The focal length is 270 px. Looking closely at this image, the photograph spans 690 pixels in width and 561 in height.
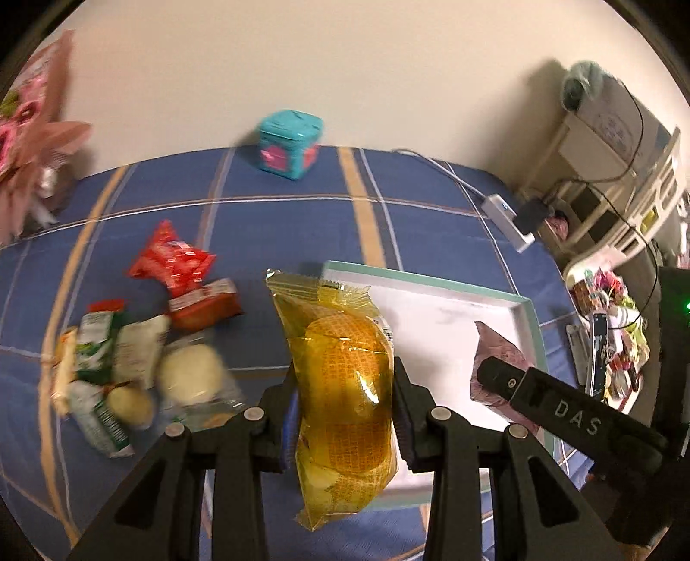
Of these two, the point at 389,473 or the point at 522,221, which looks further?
the point at 522,221

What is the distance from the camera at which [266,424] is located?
74 mm

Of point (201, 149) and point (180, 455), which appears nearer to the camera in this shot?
point (180, 455)

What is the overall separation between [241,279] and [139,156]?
0.380 metres

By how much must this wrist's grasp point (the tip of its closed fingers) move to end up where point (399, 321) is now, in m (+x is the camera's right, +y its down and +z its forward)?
(0.061, -0.007, 0.154)

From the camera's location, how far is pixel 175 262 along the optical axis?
23.0cm

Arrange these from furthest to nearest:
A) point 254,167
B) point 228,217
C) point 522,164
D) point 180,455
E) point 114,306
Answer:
point 522,164 → point 254,167 → point 228,217 → point 114,306 → point 180,455

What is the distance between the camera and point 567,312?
0.365 m

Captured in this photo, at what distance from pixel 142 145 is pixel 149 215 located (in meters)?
0.194

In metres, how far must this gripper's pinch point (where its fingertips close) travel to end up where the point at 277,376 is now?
0.126

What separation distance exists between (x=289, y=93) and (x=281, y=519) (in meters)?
0.560

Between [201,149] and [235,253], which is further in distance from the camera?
[201,149]

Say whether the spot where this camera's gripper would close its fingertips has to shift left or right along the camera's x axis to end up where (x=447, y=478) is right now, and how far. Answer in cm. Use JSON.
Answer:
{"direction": "right", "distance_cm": 2.6}

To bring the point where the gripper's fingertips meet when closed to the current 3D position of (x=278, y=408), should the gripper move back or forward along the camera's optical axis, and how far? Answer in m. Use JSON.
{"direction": "back", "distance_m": 0.050}

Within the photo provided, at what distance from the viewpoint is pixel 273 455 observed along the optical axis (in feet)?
0.209

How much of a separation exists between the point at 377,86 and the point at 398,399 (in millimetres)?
479

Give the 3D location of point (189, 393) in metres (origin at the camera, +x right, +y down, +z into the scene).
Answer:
(-0.124, 0.078, 0.177)

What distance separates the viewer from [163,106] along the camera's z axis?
285 millimetres

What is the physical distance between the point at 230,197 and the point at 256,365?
23.8 centimetres

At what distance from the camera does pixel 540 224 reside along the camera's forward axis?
1.200 ft

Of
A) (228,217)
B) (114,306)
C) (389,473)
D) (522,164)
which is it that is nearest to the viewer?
(389,473)

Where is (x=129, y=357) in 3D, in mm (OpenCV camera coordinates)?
(-194, 55, 177)

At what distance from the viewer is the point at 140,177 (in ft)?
1.079

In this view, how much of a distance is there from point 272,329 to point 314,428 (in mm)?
171

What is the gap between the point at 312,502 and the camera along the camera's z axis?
0.292 feet

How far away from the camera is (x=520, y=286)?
0.362 meters

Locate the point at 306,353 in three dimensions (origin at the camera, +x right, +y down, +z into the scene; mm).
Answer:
(-14, 22, 101)
